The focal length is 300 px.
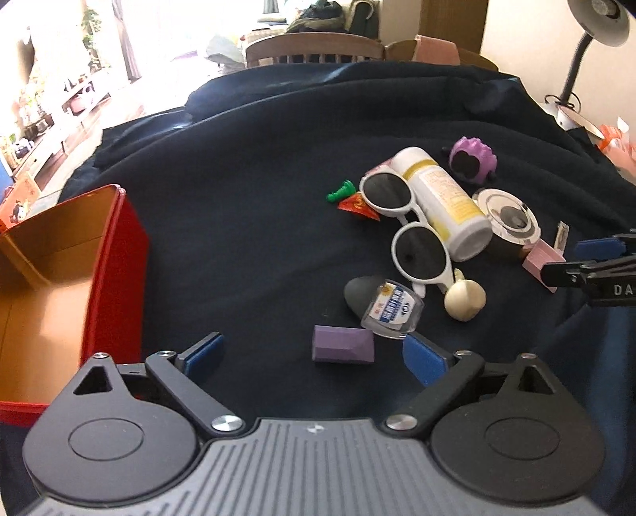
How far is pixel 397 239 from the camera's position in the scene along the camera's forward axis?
211 mm

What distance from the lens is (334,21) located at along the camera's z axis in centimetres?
138.0

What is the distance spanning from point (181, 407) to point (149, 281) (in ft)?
0.606

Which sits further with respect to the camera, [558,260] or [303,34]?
[303,34]

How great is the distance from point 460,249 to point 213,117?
27.2cm

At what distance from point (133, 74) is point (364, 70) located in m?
4.555

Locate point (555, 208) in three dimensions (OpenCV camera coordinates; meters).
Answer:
(0.277, -0.065, 0.255)

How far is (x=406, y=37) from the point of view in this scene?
1.558 m

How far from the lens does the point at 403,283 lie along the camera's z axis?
0.209 meters

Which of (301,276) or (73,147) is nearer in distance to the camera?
(301,276)

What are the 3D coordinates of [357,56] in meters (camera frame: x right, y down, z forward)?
(0.140, -0.684, 0.793)

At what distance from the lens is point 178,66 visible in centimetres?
266.6

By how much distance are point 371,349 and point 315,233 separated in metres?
0.108

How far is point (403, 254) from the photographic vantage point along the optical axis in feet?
0.678

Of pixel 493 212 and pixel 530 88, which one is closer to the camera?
pixel 493 212

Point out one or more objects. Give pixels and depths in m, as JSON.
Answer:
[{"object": "purple block", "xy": [344, 344], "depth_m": 0.170}]

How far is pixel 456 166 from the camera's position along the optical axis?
0.886 ft

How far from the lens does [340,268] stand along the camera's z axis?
220 mm
